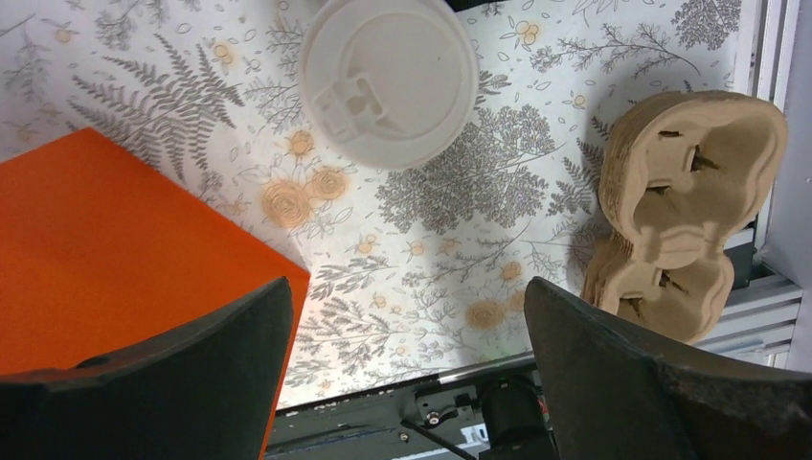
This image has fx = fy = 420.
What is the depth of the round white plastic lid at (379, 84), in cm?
20.5
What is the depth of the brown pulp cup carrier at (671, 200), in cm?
30.4
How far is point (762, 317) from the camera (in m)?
0.434
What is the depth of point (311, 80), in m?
0.195
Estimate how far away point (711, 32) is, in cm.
30.0
